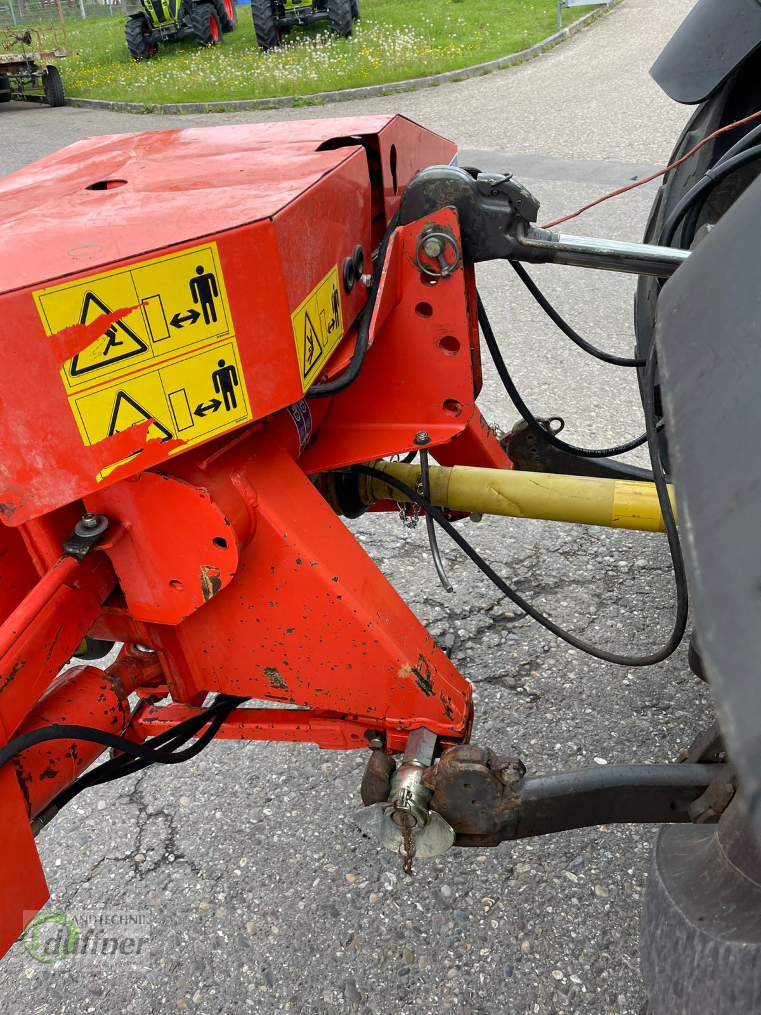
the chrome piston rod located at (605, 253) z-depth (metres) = 1.58
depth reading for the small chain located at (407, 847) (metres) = 1.63
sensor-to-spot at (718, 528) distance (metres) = 1.02
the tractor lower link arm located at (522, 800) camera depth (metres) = 1.61
